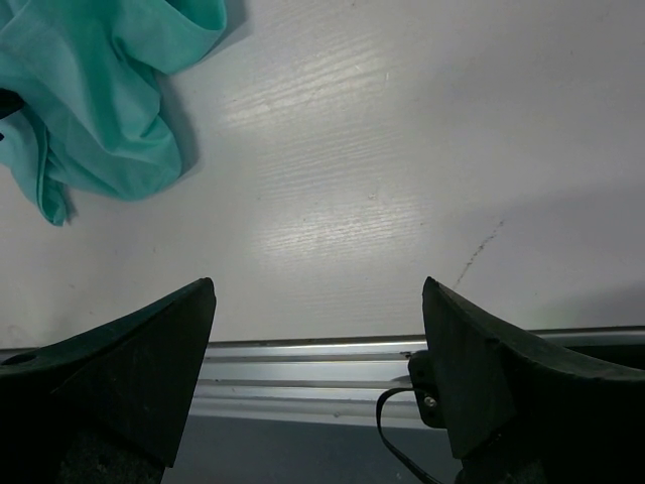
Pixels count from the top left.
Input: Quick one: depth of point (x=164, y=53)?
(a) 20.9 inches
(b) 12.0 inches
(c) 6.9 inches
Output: b
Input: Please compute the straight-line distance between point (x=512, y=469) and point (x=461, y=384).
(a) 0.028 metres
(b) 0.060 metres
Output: a
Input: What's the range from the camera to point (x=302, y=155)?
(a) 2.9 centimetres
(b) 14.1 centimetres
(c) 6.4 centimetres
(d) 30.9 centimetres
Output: d
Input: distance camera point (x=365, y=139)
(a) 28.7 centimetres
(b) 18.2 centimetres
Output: a
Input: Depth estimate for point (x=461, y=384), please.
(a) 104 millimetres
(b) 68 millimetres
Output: a
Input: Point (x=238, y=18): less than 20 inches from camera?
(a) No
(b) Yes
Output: b
